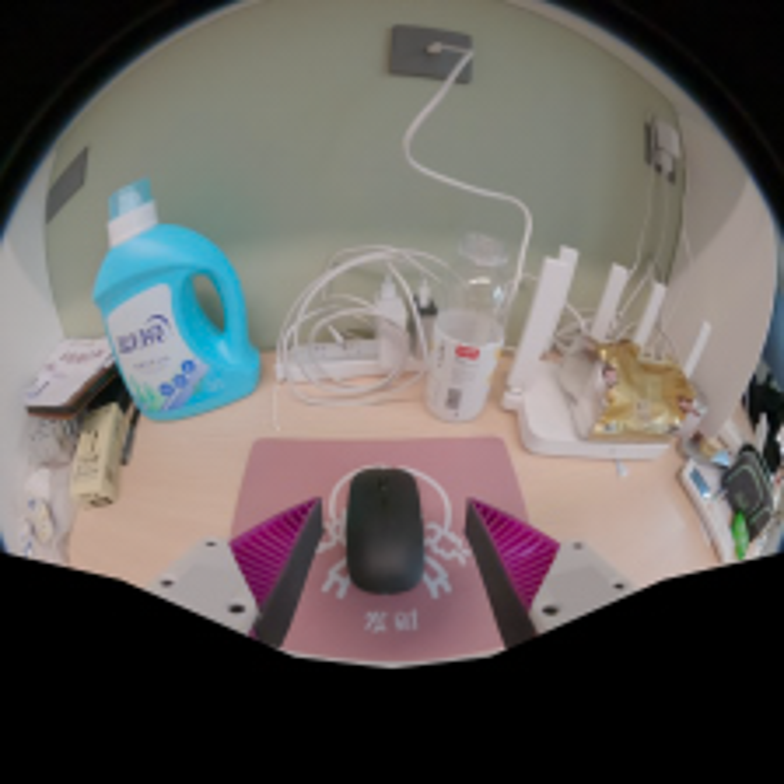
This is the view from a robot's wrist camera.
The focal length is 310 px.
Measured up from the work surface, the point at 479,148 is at 11 inches.
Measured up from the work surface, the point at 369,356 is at 1 inch.
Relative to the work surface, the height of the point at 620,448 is 1 inch.
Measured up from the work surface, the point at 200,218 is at 8 inches.
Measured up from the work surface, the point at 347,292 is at 3 inches.
